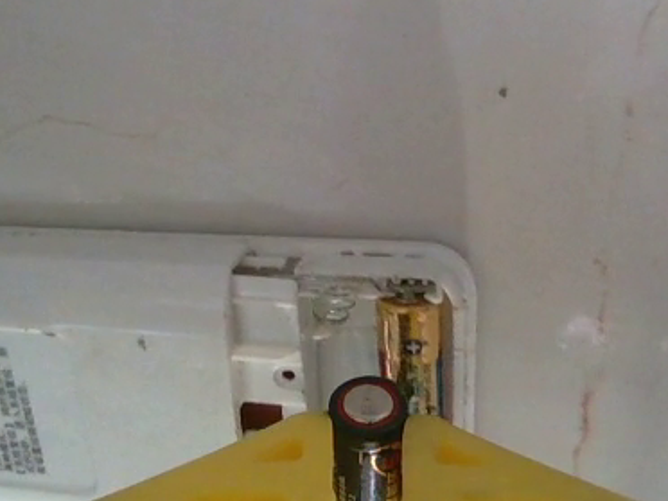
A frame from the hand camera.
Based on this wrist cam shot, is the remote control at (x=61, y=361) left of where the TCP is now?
Yes
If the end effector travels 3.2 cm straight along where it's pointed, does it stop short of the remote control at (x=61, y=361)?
No
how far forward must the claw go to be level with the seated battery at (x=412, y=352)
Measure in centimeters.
1.6 cm
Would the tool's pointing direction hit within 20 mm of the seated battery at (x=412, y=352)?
Yes
